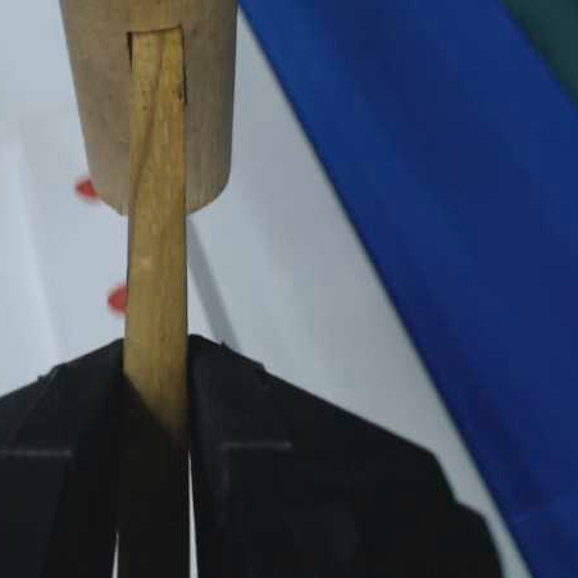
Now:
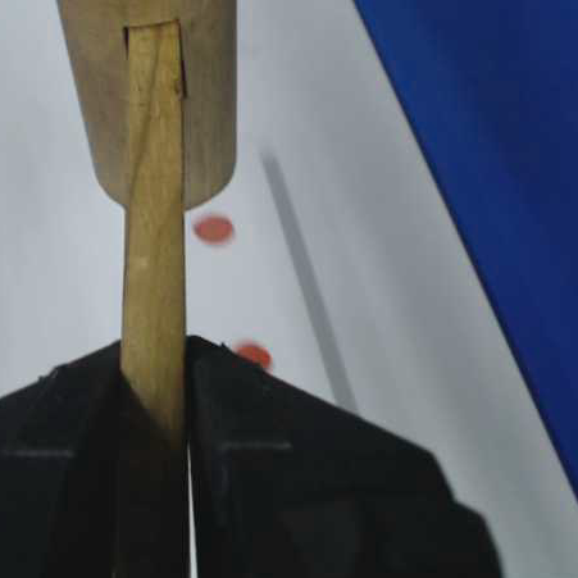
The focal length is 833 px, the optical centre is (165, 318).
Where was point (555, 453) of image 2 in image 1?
[423, 368]
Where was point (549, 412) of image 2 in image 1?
[418, 334]
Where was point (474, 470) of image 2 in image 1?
[349, 389]
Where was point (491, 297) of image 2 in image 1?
[362, 237]
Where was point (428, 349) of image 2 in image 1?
[304, 285]
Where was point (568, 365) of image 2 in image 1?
[434, 292]
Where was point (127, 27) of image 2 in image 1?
moved
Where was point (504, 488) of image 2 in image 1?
[376, 403]
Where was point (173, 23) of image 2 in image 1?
moved
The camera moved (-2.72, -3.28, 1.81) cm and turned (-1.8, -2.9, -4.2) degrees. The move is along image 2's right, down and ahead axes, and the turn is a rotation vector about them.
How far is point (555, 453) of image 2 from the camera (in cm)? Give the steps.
Same point in image 1: (423, 368)
Lens distortion: small
Corrected for the turn = (423, 368) rotated by (1.8, 2.9, 4.2) degrees = (466, 363)
Disparity in y = 363 − 453 = -90 px
Pixels from centre = 363 − 318 = 45 px
Depth = (focal length × move down − pixels from centre × move ahead) / disparity = (833 × (-3.28) − 45 × 1.81) / (-90) = (-2732.24 − 81.45) / (-90) = -2813.69 / (-90) = 31.3 cm
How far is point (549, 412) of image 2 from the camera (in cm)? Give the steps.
Same point in image 1: (418, 334)
Lens distortion: small
Corrected for the turn = (418, 334) rotated by (1.8, 2.9, 4.2) degrees = (464, 328)
Disparity in x = 464 − 549 = -85 px
Pixels from centre = 464 − 165 = 299 px
Depth = (focal length × move right − pixels from centre × move ahead) / disparity = (833 × (-2.72) − 299 × 1.81) / (-85) = (-2265.76 − 541.19) / (-85) = -2806.95 / (-85) = 33.0 cm
